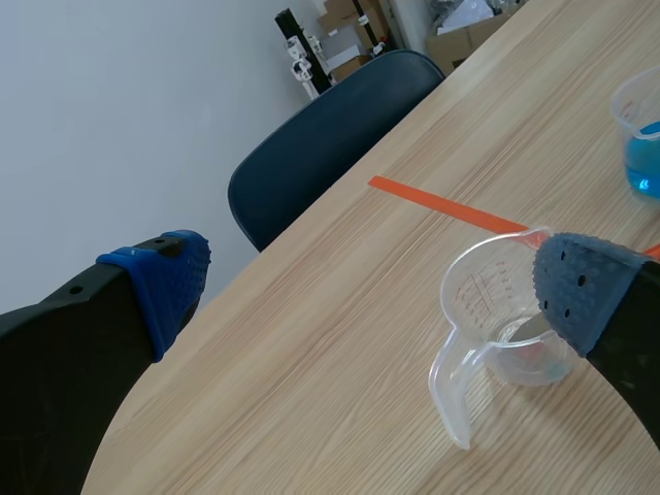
**Question:** Okay, how far behind the spot at x=515, y=151 does the spot at x=301, y=102 sit? Tell me briefly.
**Answer:** 149.7 centimetres, approximately.

**Question:** Okay, how far behind the spot at x=612, y=399 does the spot at x=536, y=323 sit? Tell me briefly.
**Answer:** 5.9 centimetres, approximately.

**Question:** From the camera's point of view, is the spot at x=301, y=469 or the spot at x=241, y=88 farther away? Answer in a sentence.
**Answer:** The spot at x=241, y=88 lies farther out.

**Question:** How far is the spot at x=374, y=434 from where the picture was taken? Answer in a sentence.
**Answer:** The depth is 34.3 centimetres.

